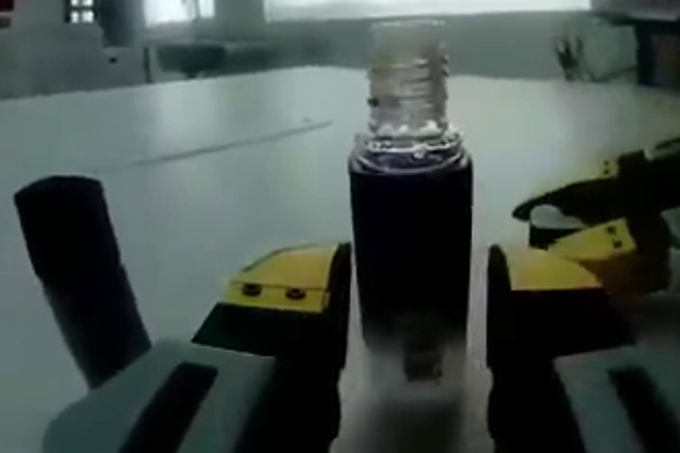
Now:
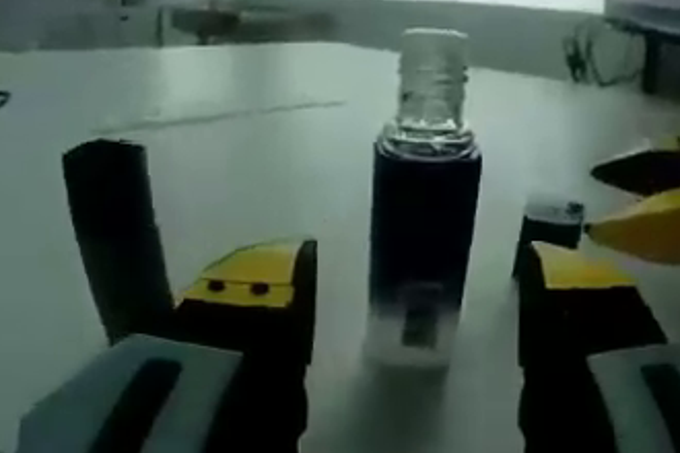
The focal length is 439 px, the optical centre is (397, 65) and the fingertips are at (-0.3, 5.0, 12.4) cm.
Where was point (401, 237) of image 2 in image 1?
[388, 262]
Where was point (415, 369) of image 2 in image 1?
[422, 411]
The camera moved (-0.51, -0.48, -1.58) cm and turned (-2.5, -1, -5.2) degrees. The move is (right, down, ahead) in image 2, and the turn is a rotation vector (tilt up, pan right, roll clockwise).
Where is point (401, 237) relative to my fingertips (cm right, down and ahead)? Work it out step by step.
Match in image 1: (388, 262)
Lens distortion: too large to triangulate
Depth by eye ≈ 11.2 cm
Right of the camera ≈ 0.1 cm
Down from the camera ≈ 4.6 cm
From the fingertips = (right, down, depth) - fingertips = (0.1, 4.6, 11.2) - (-0.3, 5.0, 12.4) = (0.4, -0.4, -1.2) cm
Between the fingers? yes
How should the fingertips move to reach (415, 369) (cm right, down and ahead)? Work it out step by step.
Match in image 1: (422, 411)
Lens distortion: too large to triangulate
Depth by eye ≈ 13.5 cm
Right of the camera ≈ 0.7 cm
Down from the camera ≈ 11.3 cm
From the fingertips = (right, down, depth) - fingertips = (0.7, 11.3, 13.5) - (-0.3, 5.0, 12.4) = (1.0, 6.3, 1.1) cm
Between the fingers? no
